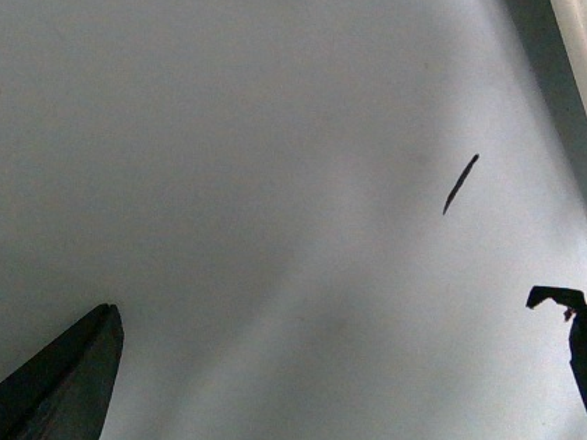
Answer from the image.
[INFO] point <545, 186>-point <74, 136> closer to camera: point <74, 136>
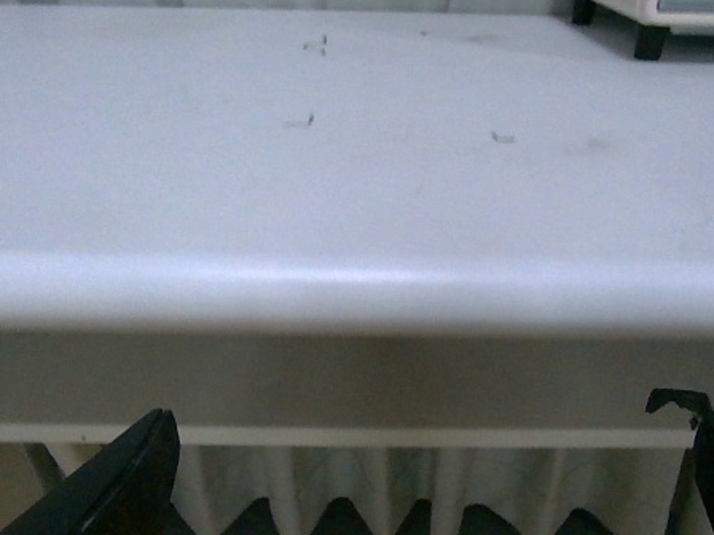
[INFO] point <309, 500>-point <270, 177> closer to camera: point <270, 177>
